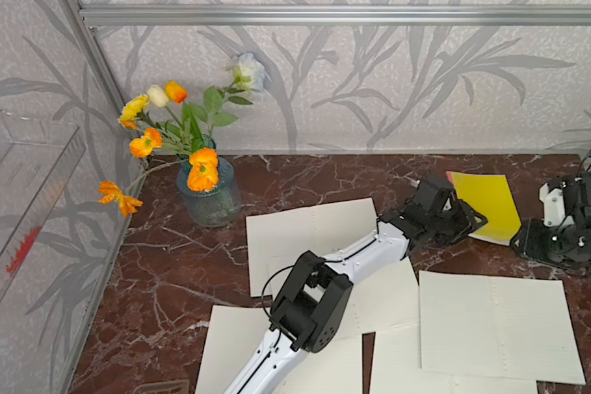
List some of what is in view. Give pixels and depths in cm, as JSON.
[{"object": "purple notebook green spine", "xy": [505, 327], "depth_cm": 92.9}, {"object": "glass vase with flowers", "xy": [171, 125], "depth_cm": 95.9}]
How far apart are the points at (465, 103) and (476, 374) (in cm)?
62.7
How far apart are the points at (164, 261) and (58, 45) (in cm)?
47.6
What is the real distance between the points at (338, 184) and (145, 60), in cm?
51.7
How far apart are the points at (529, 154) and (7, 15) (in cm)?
114.8
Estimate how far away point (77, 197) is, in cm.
99.5
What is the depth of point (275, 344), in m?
0.697
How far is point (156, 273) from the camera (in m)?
1.012
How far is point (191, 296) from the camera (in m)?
0.979
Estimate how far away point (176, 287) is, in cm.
99.4
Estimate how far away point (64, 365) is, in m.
0.939
